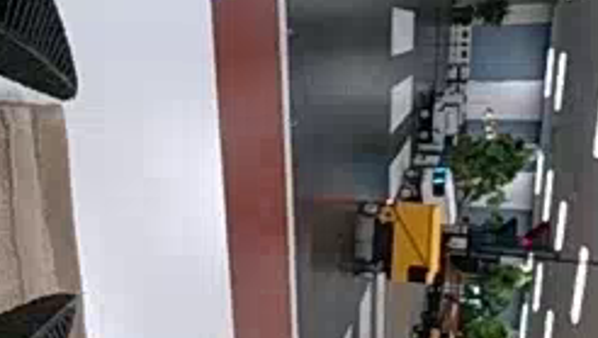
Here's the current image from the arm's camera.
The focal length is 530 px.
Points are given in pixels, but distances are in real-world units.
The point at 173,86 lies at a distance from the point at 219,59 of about 1.84 m.
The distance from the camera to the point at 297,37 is 3.13 m.
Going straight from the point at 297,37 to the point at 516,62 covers 12.76 m.
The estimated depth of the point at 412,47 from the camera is 7.98 m.
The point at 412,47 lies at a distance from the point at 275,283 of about 5.86 m.
